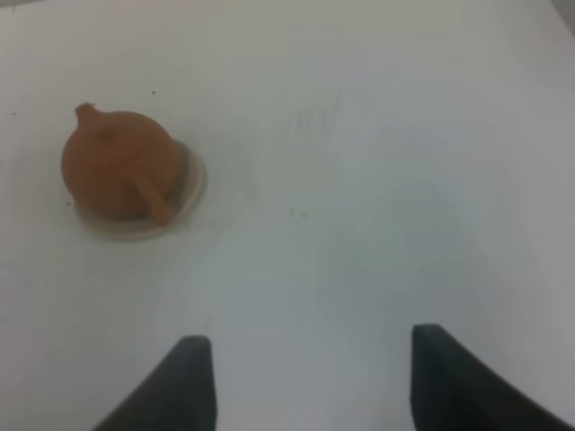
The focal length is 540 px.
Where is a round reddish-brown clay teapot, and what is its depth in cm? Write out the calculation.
Pixel: (120, 166)
Edges: (62, 153), (178, 177)
Size in pixels = √((178 - 62)² + (177 - 153)²) = 118 px
Real size ≈ 9.0 cm
Distance = focal length × real size / size in pixels = 540 × 9.0 / 118 = 41.2 cm
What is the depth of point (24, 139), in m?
0.537
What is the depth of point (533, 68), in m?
0.496
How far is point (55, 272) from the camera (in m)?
0.432
